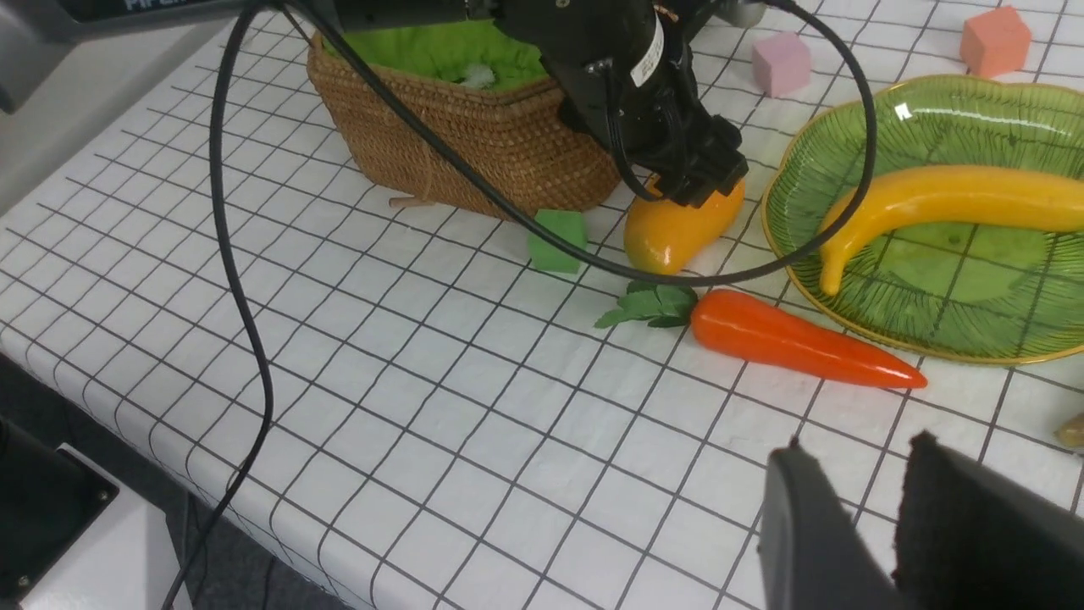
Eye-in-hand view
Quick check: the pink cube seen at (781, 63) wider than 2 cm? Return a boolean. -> True
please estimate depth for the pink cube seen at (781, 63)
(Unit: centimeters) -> 64.4 cm.
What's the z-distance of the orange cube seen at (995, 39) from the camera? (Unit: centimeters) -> 59.1 cm.
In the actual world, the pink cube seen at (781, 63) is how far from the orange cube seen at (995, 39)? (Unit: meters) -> 0.158 m.
